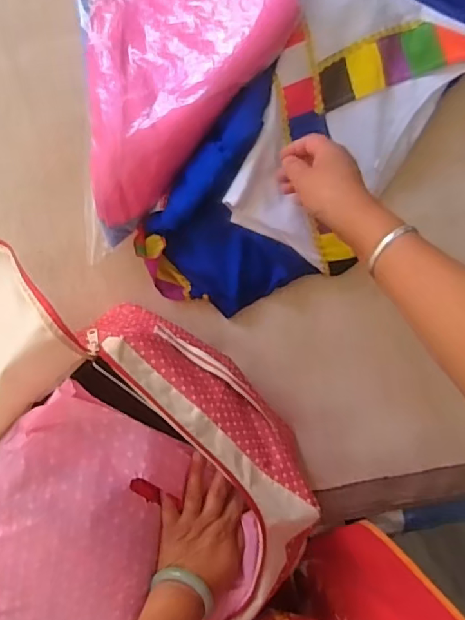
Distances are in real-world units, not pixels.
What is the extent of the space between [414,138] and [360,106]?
74 millimetres

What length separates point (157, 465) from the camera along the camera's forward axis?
0.48 metres

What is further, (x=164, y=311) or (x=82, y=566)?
(x=164, y=311)

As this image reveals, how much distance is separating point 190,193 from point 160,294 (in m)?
0.14

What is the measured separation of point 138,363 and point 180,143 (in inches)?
9.42

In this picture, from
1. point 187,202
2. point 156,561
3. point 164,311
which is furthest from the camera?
point 164,311

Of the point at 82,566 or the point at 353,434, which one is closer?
the point at 82,566

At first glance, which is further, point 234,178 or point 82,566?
point 234,178

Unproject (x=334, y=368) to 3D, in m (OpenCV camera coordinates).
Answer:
(0.126, 0.078, 0.684)

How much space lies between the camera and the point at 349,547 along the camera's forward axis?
664 millimetres

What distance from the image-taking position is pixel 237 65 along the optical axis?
52.4 centimetres

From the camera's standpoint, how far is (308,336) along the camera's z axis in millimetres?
668

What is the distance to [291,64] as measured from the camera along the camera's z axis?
56.6 cm

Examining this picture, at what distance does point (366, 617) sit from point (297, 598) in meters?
0.12

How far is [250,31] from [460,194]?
0.33 metres

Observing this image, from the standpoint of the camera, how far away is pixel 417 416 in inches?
27.19

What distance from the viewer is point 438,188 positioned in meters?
0.67

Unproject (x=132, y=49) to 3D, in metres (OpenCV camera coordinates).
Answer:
(-0.110, -0.276, 0.542)

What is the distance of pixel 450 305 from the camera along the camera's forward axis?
15.34 inches

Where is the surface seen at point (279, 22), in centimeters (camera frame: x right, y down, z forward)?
(4.2, -28.3, 52.5)

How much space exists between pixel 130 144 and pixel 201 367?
0.810ft

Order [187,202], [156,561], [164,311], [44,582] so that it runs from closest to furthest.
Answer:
1. [44,582]
2. [156,561]
3. [187,202]
4. [164,311]

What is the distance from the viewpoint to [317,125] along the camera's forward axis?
58.9 centimetres
